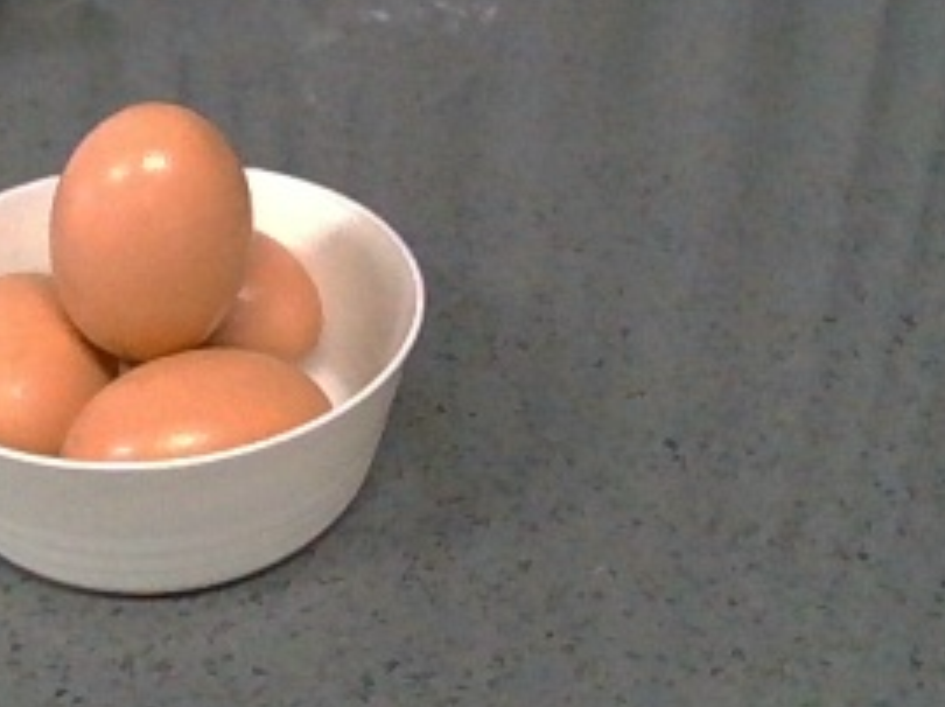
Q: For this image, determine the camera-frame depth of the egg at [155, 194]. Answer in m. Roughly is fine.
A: Roughly 0.28 meters.
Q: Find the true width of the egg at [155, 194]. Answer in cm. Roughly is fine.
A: Roughly 4 centimeters.
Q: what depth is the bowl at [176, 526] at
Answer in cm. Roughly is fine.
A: Roughly 26 centimeters.
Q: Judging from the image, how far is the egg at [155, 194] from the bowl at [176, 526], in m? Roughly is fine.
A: Roughly 0.07 meters.
